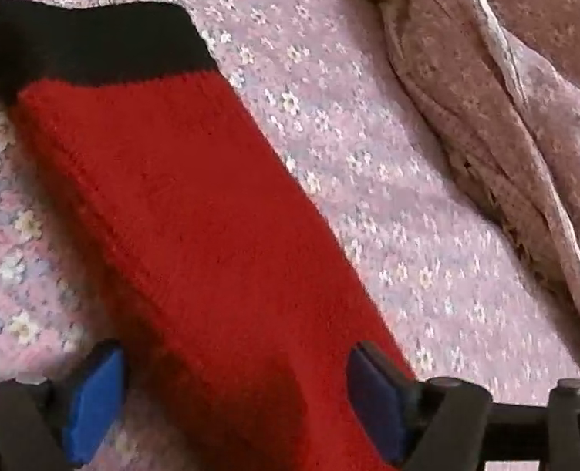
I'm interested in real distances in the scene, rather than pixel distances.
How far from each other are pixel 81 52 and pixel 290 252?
10.5 centimetres

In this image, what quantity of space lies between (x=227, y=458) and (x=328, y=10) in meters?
0.327

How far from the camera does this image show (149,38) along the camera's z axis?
22.5 centimetres

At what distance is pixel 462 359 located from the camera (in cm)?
29.3

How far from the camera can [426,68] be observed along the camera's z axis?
0.391 m

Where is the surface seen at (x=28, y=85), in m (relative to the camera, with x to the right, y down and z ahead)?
(-0.085, -0.049, 0.173)

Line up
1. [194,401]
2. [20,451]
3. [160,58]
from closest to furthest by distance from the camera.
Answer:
[20,451] → [194,401] → [160,58]

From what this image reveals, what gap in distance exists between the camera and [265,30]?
0.326 meters

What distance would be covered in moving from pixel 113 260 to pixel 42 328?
0.030m

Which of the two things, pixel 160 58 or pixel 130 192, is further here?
pixel 160 58

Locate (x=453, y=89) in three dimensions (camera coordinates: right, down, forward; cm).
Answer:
(11.2, -9.8, 37.8)

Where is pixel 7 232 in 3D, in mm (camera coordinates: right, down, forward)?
(-86, -1, 165)

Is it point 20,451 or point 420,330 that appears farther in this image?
point 420,330

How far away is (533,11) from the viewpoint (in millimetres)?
360

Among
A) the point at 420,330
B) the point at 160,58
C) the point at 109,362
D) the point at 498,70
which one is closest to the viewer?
the point at 109,362

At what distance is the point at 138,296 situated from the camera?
16.3cm

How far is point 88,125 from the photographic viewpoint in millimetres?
182

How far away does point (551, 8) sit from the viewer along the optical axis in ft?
1.162

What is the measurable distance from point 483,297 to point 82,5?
0.886 feet

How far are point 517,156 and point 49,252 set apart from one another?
11.88 inches

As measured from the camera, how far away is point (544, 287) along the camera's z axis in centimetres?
39.6

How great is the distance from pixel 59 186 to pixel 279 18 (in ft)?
0.716

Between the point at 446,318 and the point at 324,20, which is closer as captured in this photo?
the point at 446,318
